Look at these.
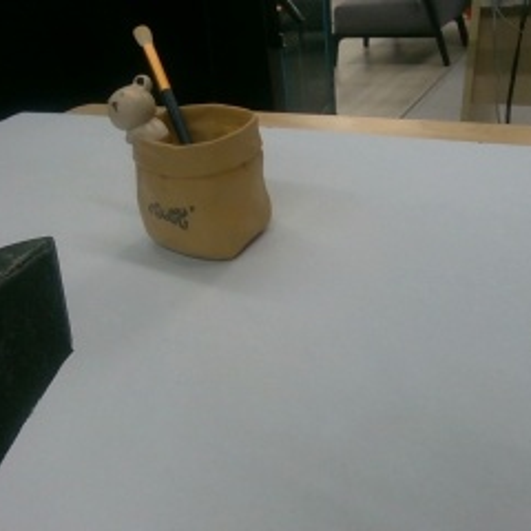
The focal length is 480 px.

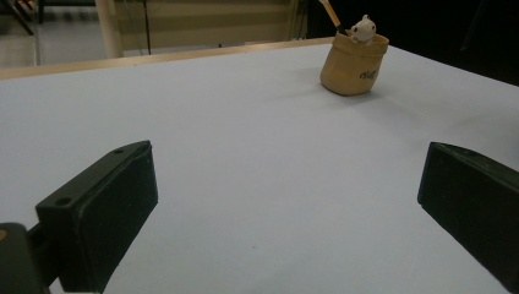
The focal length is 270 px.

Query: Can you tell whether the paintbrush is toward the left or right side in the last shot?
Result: Right
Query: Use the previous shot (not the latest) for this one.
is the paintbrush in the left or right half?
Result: Left
